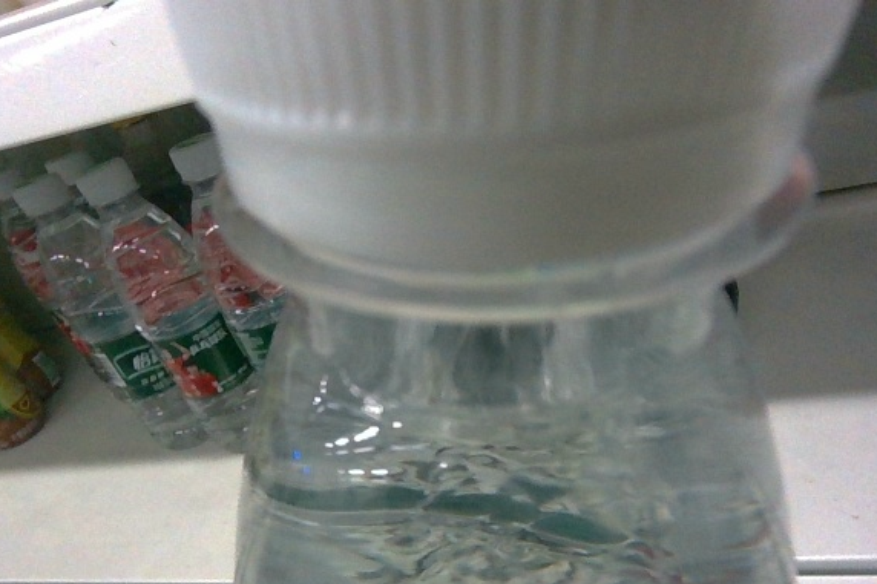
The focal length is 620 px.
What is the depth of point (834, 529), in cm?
29.5
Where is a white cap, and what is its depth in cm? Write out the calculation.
Location: (109, 183)
Edges: (83, 195), (130, 171)
Size in pixels = sqrt((130 - 83)^2 + (195 - 171)^2) = 53 px
Actual size: about 3.2 cm
Distance from the camera = focal length * actual size / size in pixels = 620 * 3.2 / 53 = 37.4 cm
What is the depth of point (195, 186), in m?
0.350
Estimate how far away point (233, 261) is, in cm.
36.8
